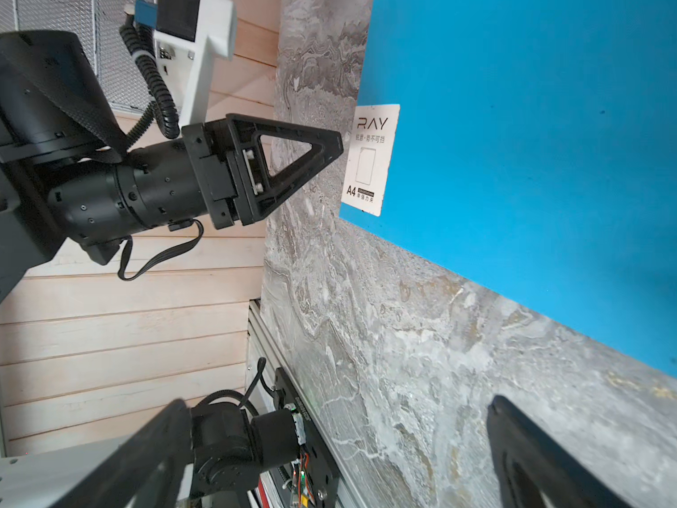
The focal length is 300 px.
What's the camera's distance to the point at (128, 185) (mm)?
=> 201
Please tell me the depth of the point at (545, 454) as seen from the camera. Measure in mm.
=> 73
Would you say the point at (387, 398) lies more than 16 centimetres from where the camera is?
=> Yes
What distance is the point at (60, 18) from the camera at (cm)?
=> 39.3
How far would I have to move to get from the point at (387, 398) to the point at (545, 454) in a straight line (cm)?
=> 21.1
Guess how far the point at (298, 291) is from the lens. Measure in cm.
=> 44.0
